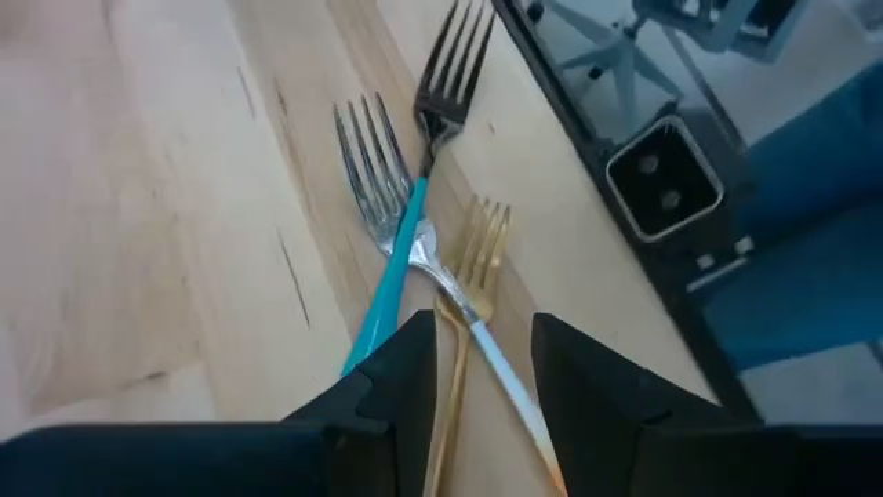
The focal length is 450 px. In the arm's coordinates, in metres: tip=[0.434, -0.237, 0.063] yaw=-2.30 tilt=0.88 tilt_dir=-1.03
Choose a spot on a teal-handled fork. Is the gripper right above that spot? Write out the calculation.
Teal-handled fork: at (393, 262)
Spot straight below the gripper: (419, 379)
Error right in the picture ≈ -0.013 m
Error up in the picture ≈ 0.041 m
Picture right, in the arm's axes = (cos(yaw), sin(yaw)) = (cos(-2.30), sin(-2.30)) = (-0.666, -0.746)
Picture up, in the arm's axes = (-sin(yaw), cos(yaw)) = (0.746, -0.666)
Move = error right × picture right + error up × picture up = -0.013 × (-0.666, -0.746) + 0.041 × (0.746, -0.666) = (0.039, -0.018) m
Target = tip + move = (0.434, -0.237) + (0.039, -0.018) = (0.473, -0.255) m
Distance to move = √(0.039² + (-0.018)²) = 0.043 m
Lined up (within 0.02 m)? 0.043 ≥ 0.02, so no
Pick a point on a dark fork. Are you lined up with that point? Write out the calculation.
Dark fork: at (449, 69)
Spot straight below the gripper: (419, 379)
Error right in the picture ≈ 0.008 m
Error up in the picture ≈ 0.148 m
Picture right, in the arm's axes = (cos(yaw), sin(yaw)) = (cos(-2.30), sin(-2.30)) = (-0.666, -0.746)
Picture up, in the arm's axes = (-sin(yaw), cos(yaw)) = (0.746, -0.666)
Move = error right × picture right + error up × picture up = 0.008 × (-0.666, -0.746) + 0.148 × (0.746, -0.666) = (0.105, -0.105) m
Target = tip + move = (0.434, -0.237) + (0.105, -0.105) = (0.539, -0.342) m
Distance to move = √(0.105² + (-0.105)²) = 0.148 m
Lined up (within 0.02 m)? 0.148 ≥ 0.02, so no
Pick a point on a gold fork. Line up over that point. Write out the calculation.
Gold fork: at (469, 289)
Spot straight below the gripper: (419, 379)
Error right in the picture ≈ 0.020 m
Error up in the picture ≈ 0.036 m
Picture right, in the arm's axes = (cos(yaw), sin(yaw)) = (cos(-2.30), sin(-2.30)) = (-0.666, -0.746)
Picture up, in the arm's axes = (-sin(yaw), cos(yaw)) = (0.746, -0.666)
Move = error right × picture right + error up × picture up = 0.020 × (-0.666, -0.746) + 0.036 × (0.746, -0.666) = (0.014, -0.039) m
Target = tip + move = (0.434, -0.237) + (0.014, -0.039) = (0.448, -0.276) m
Distance to move = √(0.014² + (-0.039)²) = 0.041 m
Lined up before moving (within 0.02 m)? 0.041 ≥ 0.02, so no
